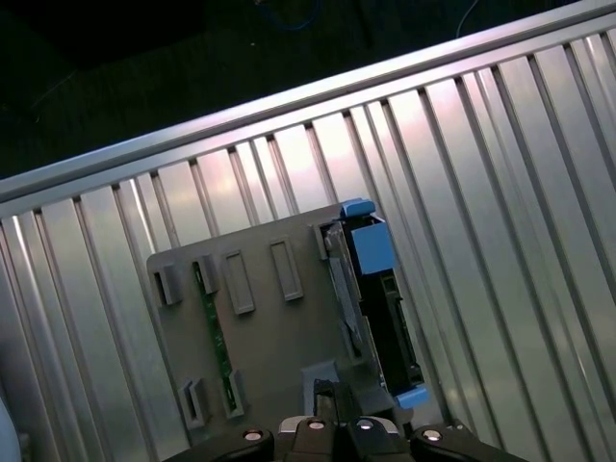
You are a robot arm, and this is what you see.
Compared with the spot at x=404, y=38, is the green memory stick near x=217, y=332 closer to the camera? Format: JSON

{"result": true}

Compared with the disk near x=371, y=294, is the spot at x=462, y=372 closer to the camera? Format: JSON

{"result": false}

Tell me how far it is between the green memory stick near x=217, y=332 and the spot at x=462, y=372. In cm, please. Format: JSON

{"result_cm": 23.7}

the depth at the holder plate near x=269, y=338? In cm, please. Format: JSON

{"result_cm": 35.6}

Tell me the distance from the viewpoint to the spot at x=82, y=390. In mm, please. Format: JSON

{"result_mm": 358}

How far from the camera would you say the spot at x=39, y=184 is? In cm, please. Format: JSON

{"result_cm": 36.8}

